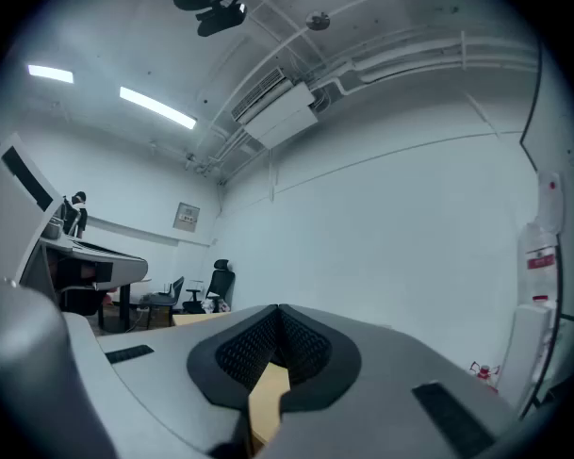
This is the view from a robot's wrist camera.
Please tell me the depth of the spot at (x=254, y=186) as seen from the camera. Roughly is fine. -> Around 91 in.
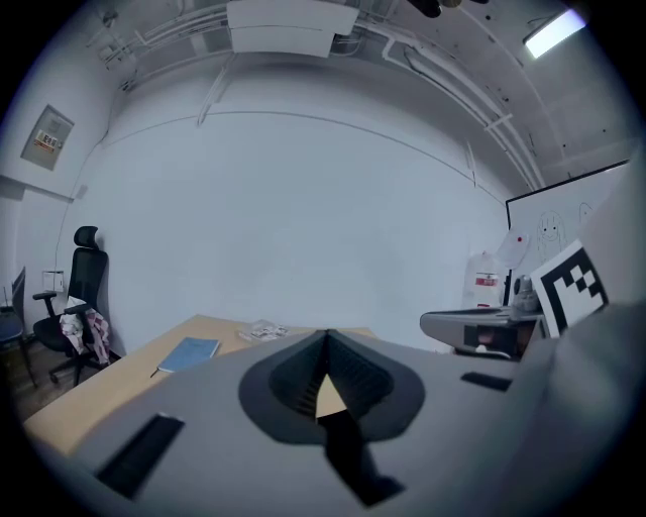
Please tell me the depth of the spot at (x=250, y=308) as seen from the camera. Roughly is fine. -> Around 30 in.
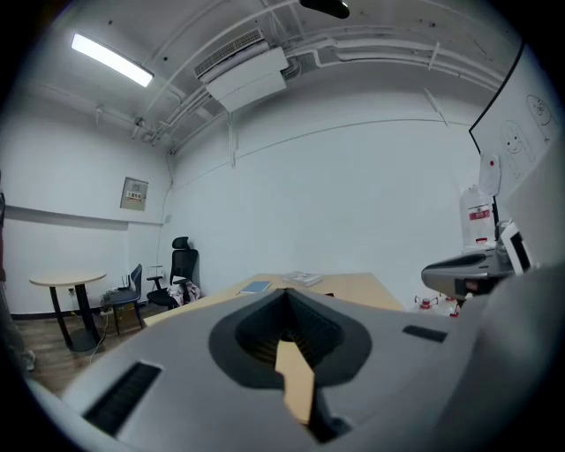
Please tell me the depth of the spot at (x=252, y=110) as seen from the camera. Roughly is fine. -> Around 60 in.
